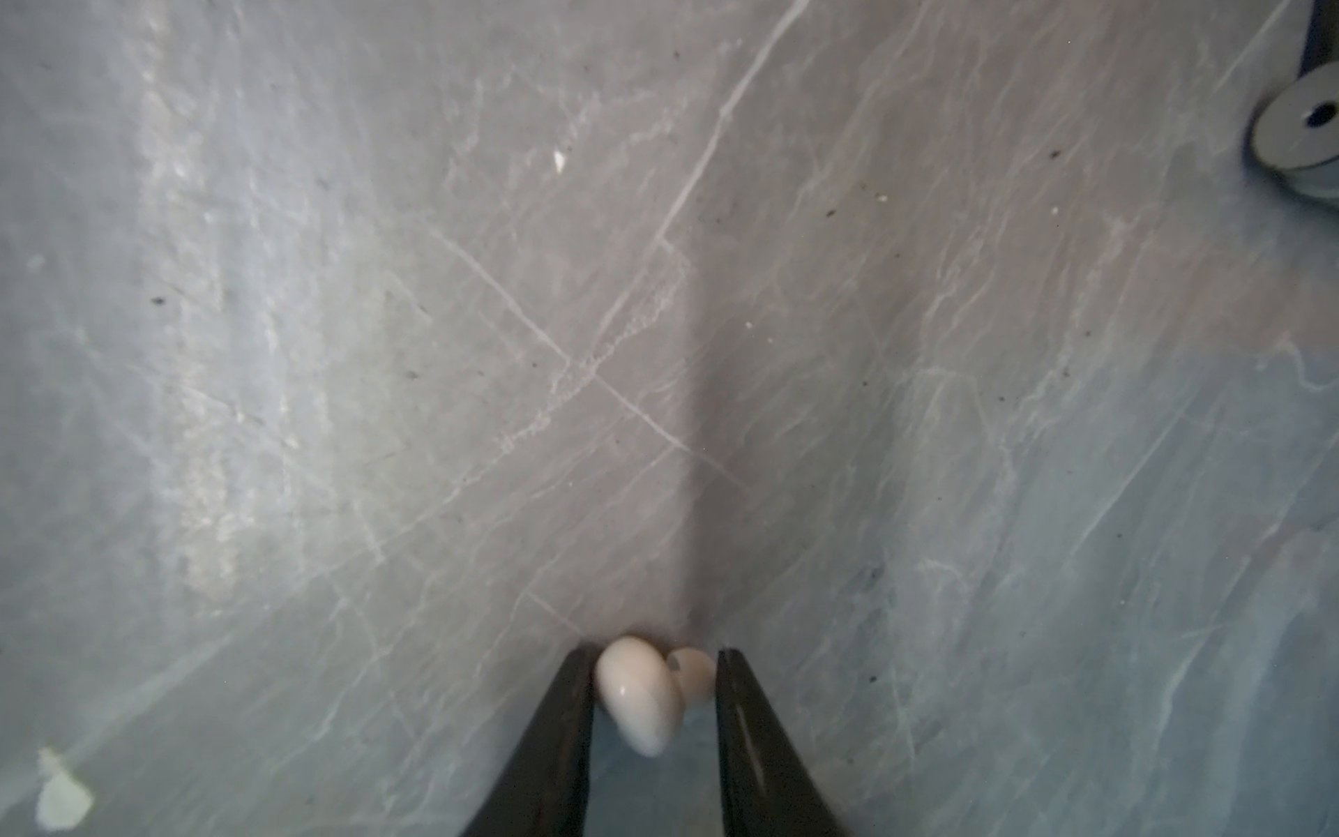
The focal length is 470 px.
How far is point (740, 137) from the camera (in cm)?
9.3
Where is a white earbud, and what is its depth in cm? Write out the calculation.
Pixel: (644, 687)
Endpoints: (608, 646), (684, 713)
Apparent size = sqrt((684 - 608)**2 + (713 - 646)**2) = 101 px
Real size ~ 1.9 cm
Distance from the camera = focal length * real size / apparent size = 470 * 1.9 / 101 = 8.8 cm
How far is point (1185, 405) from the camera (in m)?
0.142
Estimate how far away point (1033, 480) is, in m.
0.128
